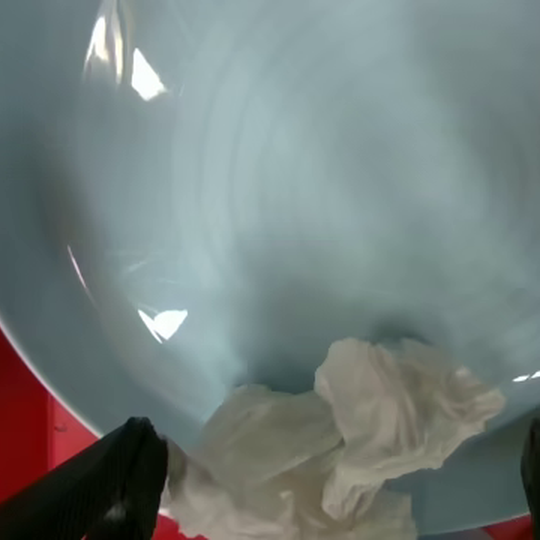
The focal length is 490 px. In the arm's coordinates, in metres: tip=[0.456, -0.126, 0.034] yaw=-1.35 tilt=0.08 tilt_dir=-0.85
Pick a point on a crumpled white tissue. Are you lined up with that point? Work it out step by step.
Crumpled white tissue: pixel (351, 428)
Where the gripper would land: (335, 399)
Gap right in the image ~ 0.003 m
Gap up in the image ~ -0.004 m
Image right, in the arm's axes = (cos(yaw), sin(yaw)) = (cos(-1.35), sin(-1.35)) = (0.219, -0.976)
Image up, in the arm's axes = (-sin(yaw), cos(yaw)) = (0.976, 0.219)
Move = gap right * image right + gap up * image up = 0.003 * (0.219, -0.976) + (-0.004) * (0.976, 0.219) = (-0.003, -0.004) m
New position = tip + move = (0.456, -0.126) + (-0.003, -0.004) = (0.453, -0.130) m
Distance to move = sqrt((-0.003)**2 + (-0.004)**2) = 0.005 m
Lined up (within 0.02 m)? 0.005 < 0.02, so yes
